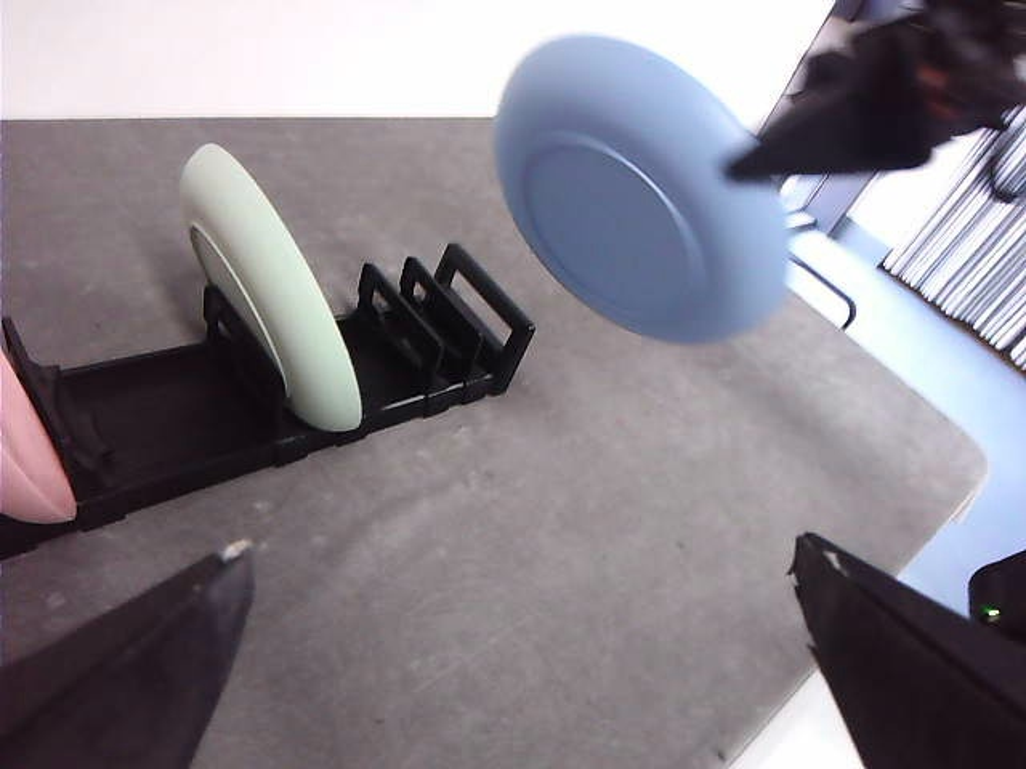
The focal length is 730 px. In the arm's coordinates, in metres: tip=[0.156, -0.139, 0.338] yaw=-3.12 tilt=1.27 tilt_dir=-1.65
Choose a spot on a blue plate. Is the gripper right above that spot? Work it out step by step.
Blue plate: at (614, 144)
Where the gripper would land: below the picture
Offset right in the picture ≈ 0.051 m
Offset up in the picture ≈ 0.280 m
Picture right, in the arm's axes = (cos(yaw), sin(yaw)) = (cos(-3.12), sin(-3.12)) = (-1.000, -0.022)
Picture up, in the arm's axes = (-sin(yaw), cos(yaw)) = (0.022, -1.000)
Move = offset right × picture right + offset up × picture up = 0.051 × (-1.000, -0.022) + 0.280 × (0.022, -1.000) = (-0.045, -0.281) m
Goal = tip + move = (0.156, -0.139) + (-0.045, -0.281) = (0.111, -0.420) m
Length of the move = √((-0.045)² + (-0.281)²) = 0.285 m
Lined up (within 0.02 m)? 0.285 ≥ 0.02, so no
